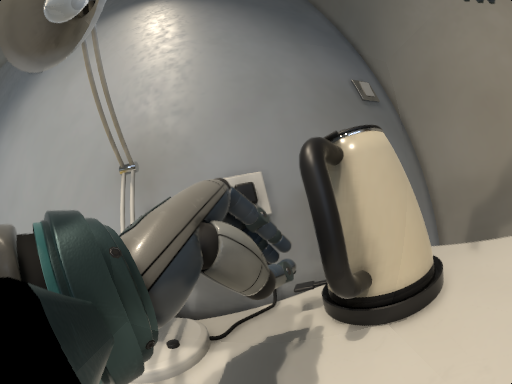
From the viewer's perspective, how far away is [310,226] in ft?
1.19

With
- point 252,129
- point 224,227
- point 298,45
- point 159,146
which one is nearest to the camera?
point 224,227

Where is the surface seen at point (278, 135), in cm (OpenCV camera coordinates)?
(4.8, -12.2, 40.0)

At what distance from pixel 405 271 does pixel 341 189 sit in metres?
0.12

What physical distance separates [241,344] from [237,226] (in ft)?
0.50

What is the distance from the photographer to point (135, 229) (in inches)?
2.51

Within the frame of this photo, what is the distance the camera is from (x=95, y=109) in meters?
0.35

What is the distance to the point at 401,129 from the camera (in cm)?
49.3

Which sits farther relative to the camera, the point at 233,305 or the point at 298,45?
the point at 298,45

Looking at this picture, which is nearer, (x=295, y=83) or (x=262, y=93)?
(x=262, y=93)

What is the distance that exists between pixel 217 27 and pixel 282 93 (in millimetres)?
380

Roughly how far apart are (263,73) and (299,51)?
0.20 metres

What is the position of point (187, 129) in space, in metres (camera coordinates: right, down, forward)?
(-0.144, -0.131, 0.371)

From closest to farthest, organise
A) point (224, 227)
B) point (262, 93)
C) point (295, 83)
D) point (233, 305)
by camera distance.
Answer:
point (224, 227) → point (233, 305) → point (262, 93) → point (295, 83)

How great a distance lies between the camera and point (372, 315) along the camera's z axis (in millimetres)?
141

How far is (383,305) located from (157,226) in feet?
0.70

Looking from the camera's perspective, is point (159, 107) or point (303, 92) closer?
point (159, 107)

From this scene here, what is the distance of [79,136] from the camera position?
32.5 centimetres

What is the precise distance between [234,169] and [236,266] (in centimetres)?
29.5

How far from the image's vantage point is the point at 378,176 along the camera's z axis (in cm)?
17.3

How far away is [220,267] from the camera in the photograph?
0.08m

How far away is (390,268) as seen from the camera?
0.15 meters

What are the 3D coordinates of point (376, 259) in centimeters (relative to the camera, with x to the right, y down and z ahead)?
(12.1, 6.8, 15.9)
